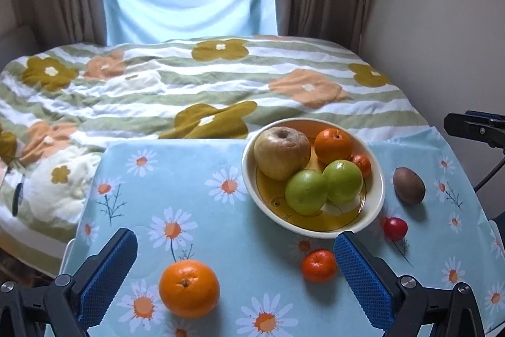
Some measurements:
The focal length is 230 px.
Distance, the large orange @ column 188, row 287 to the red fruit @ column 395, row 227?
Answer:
About 25.5 centimeters.
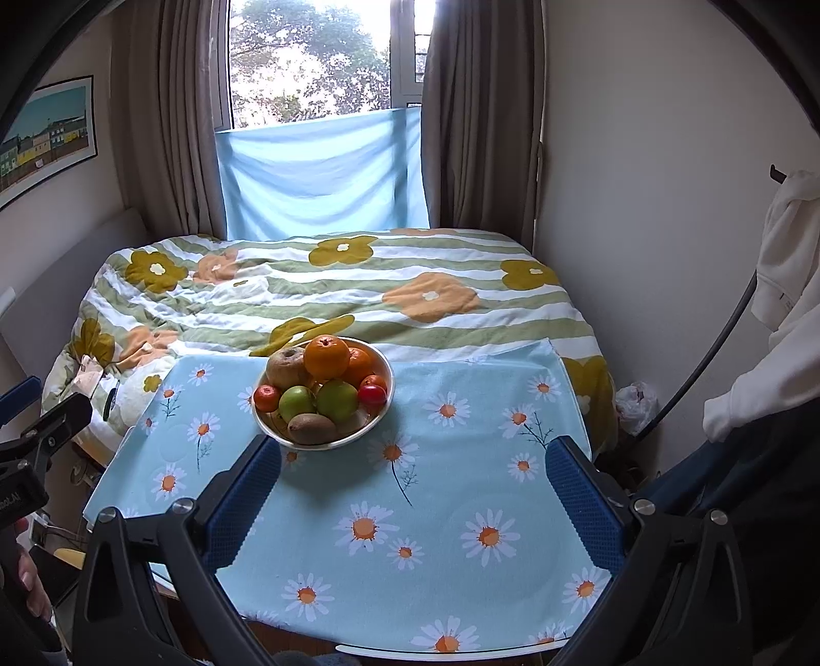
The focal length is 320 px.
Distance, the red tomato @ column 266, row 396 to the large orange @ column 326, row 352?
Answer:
About 10.1 centimeters.
